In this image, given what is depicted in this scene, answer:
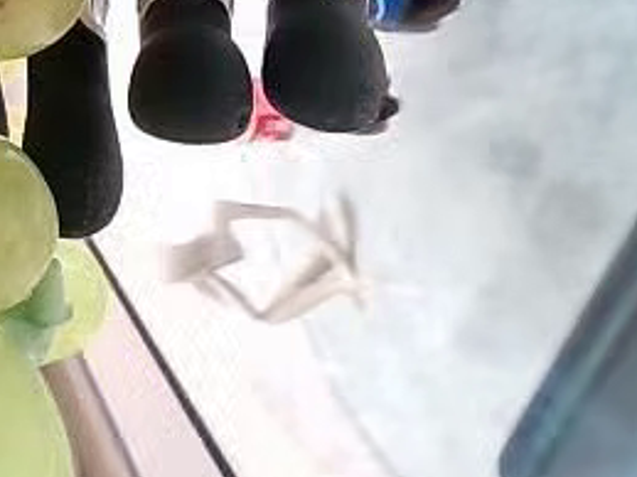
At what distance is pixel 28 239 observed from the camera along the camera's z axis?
0.083 meters

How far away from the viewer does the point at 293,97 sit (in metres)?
0.140

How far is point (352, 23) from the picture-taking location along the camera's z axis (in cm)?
13.7

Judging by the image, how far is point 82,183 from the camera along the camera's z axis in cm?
13.0

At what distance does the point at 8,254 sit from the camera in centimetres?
8.1

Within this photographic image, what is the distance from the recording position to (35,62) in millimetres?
136

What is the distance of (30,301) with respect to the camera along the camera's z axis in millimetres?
89

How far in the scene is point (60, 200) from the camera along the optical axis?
0.124 meters

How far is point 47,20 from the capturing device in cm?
8.6
